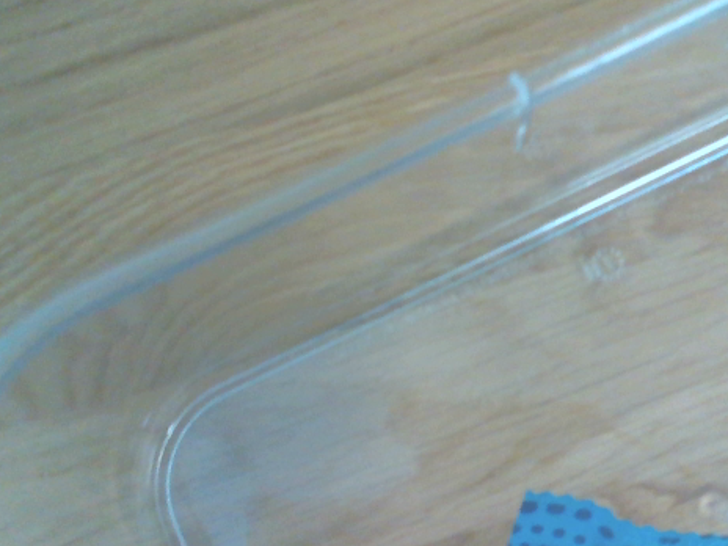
Estimate the camera's range to the spot at (353, 105). Give it in mm. Answer in JSON.
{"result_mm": 239}

distance camera the spot at (292, 36)
Give it in mm. Answer in JSON.
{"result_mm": 240}

Between the spot at (631, 451) and the spot at (634, 382), how far is it? Give it in mm. Answer in JSON.
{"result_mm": 17}

From where this photo was taken, how far away is the spot at (634, 382)? Give it in mm. Answer in JSON.
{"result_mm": 231}

